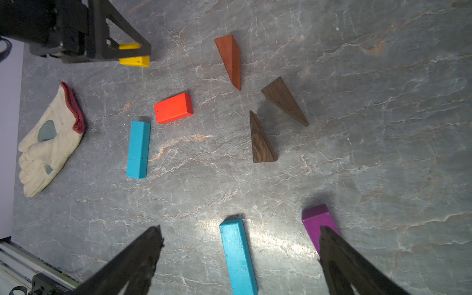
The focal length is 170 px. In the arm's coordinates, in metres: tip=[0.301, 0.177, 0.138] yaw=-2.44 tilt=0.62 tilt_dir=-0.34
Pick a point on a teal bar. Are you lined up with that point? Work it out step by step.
Teal bar: at (238, 261)
Where the gripper would land if it went straight down: (270, 191)
Offset right in the image: about -0.040 m
Offset up in the image: about -0.083 m
Image right, in the arm's axes = (cos(yaw), sin(yaw)) = (cos(-2.44), sin(-2.44)) = (-0.764, -0.645)
Image up, in the arm's axes = (-sin(yaw), cos(yaw)) = (0.645, -0.764)
Move = offset right * image right + offset up * image up = -0.040 * (-0.764, -0.645) + (-0.083) * (0.645, -0.764) = (-0.023, 0.089) m
Goal = tip + move = (0.301, 0.177) + (-0.023, 0.089) = (0.278, 0.266) m
Length of the move = sqrt((-0.023)^2 + 0.089^2) = 0.092 m
Lined up (within 0.02 m)? 0.092 >= 0.02, so no
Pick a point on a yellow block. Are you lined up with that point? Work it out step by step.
Yellow block: at (141, 60)
Where the gripper would land if it went straight down: (270, 191)
Offset right in the image: about -0.180 m
Offset up in the image: about 0.173 m
Image right, in the arm's axes = (cos(yaw), sin(yaw)) = (cos(-2.44), sin(-2.44)) = (-0.764, -0.645)
Image up, in the arm's axes = (-sin(yaw), cos(yaw)) = (0.645, -0.764)
Move = offset right * image right + offset up * image up = -0.180 * (-0.764, -0.645) + 0.173 * (0.645, -0.764) = (0.249, -0.016) m
Goal = tip + move = (0.301, 0.177) + (0.249, -0.016) = (0.550, 0.161) m
Length of the move = sqrt(0.249^2 + (-0.016)^2) = 0.250 m
Lined up (within 0.02 m)? 0.250 >= 0.02, so no
